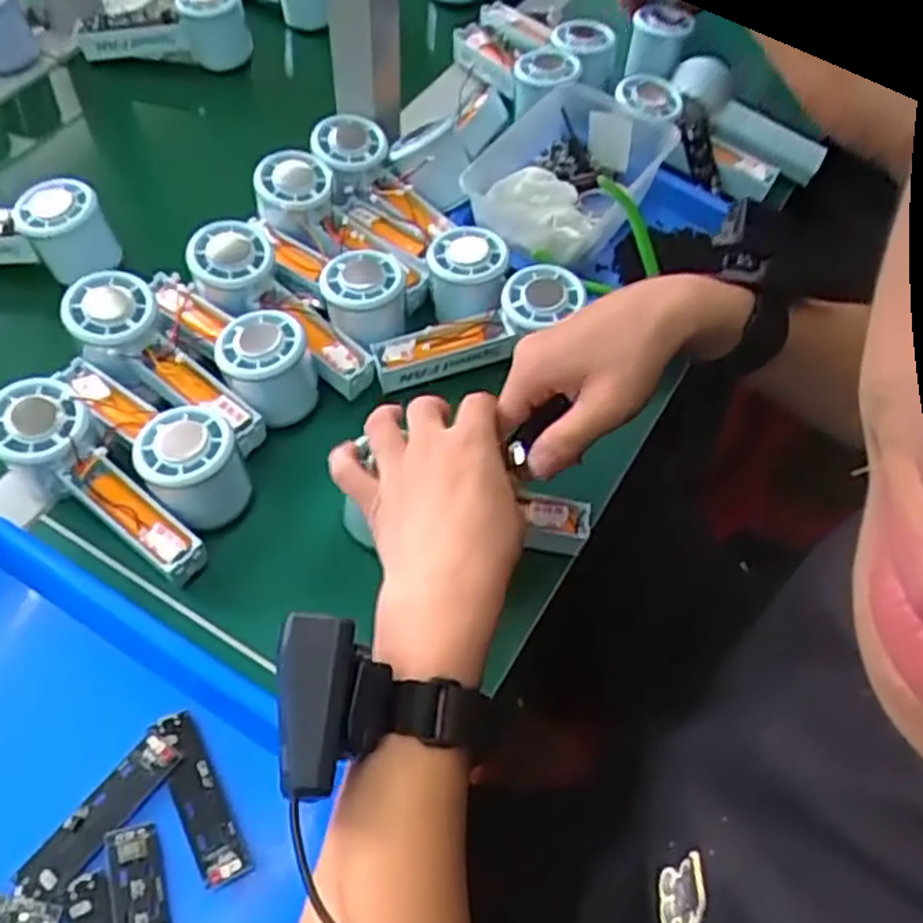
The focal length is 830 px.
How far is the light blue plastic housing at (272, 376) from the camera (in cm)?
55.8
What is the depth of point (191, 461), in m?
0.49
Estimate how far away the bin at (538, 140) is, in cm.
65.4
